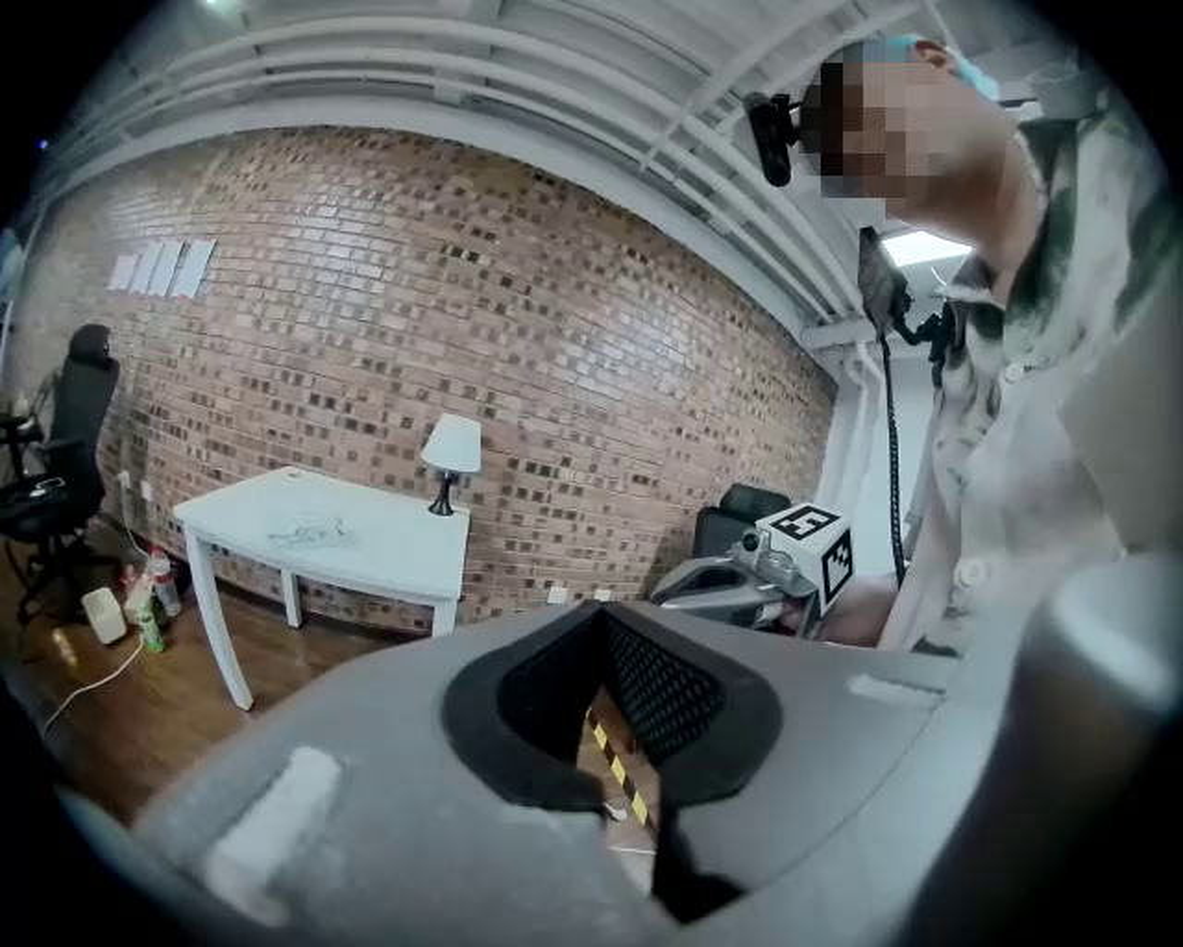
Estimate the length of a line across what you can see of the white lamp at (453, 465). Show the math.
Actual size ≈ 16.1 cm
Edge pixels: (431, 465), (479, 465)
Size in pixels = 479 - 431 = 48 px
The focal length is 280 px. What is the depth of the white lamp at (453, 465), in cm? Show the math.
Depth = focal length × actual size / size in pixels = 280 × 16.1 / 48 = 93.9 cm
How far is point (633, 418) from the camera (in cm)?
129.5
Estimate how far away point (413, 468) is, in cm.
97.8
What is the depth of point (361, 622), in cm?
95.3
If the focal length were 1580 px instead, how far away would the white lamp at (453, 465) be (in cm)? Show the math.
Depth = focal length × actual size / size in pixels = 1580 × 16.1 / 48 = 530.0 cm
